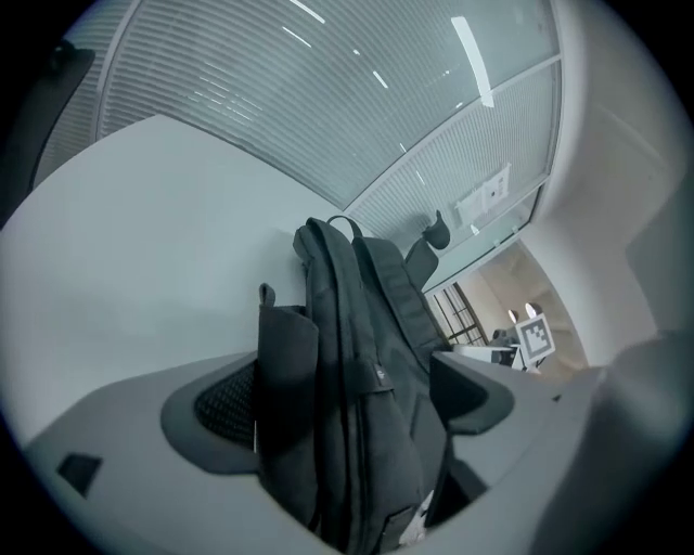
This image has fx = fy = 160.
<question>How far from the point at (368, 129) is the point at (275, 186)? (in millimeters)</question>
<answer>382 millimetres.</answer>
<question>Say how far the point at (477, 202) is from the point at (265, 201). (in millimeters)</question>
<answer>1240 millimetres.</answer>
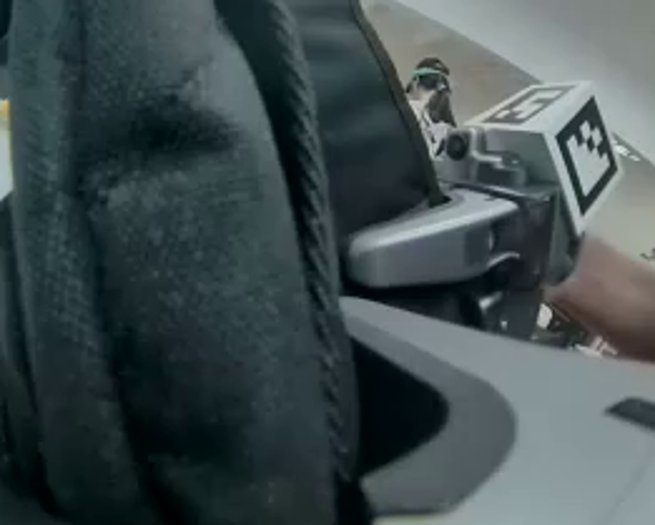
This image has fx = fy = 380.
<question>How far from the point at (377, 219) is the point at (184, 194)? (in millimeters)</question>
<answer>146 millimetres.</answer>
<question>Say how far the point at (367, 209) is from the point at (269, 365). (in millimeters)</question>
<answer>130 millimetres.</answer>
